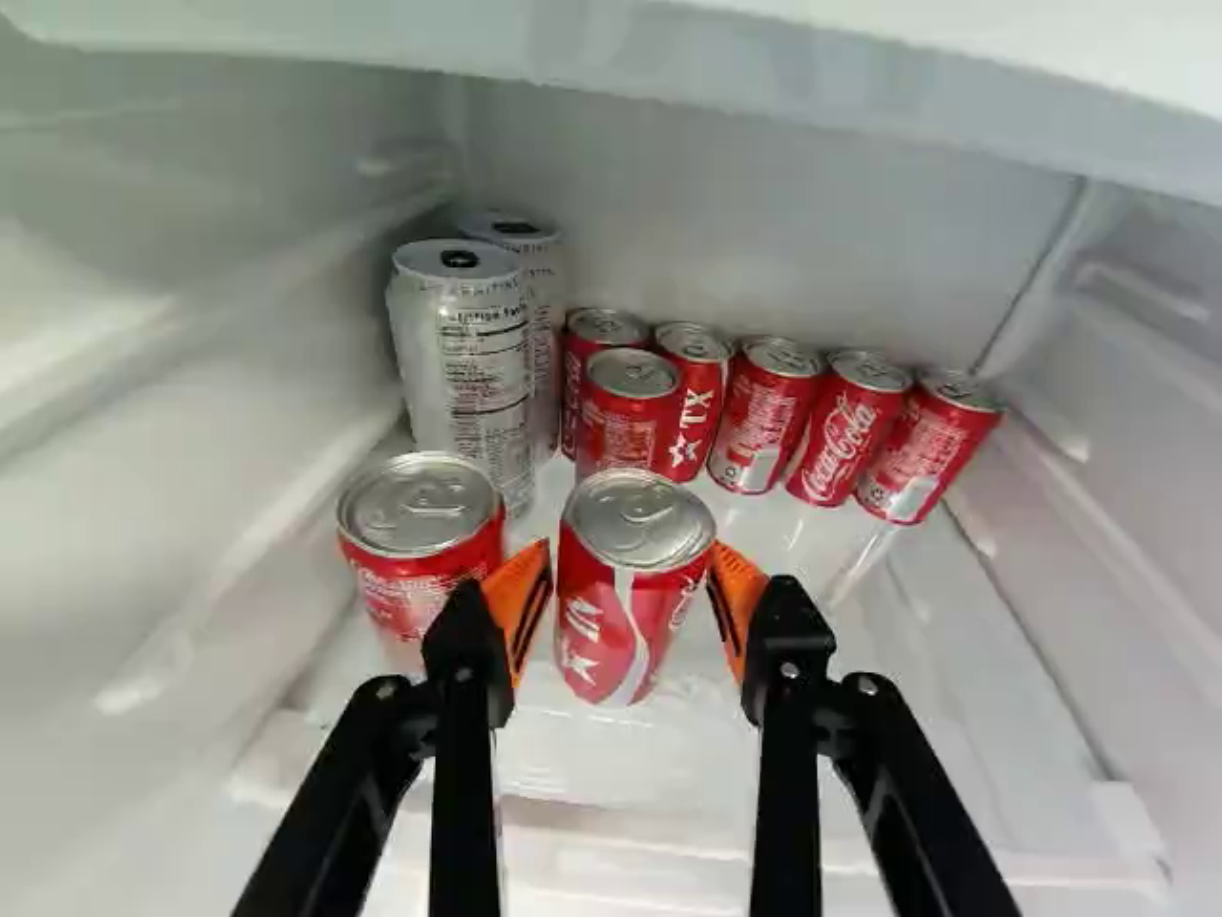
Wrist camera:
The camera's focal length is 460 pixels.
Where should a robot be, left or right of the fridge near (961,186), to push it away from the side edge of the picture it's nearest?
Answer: Right.
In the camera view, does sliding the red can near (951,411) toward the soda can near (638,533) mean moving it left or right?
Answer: Left.
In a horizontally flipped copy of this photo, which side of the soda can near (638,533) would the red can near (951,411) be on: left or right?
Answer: Left.
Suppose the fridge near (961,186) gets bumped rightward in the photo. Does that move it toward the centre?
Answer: No.
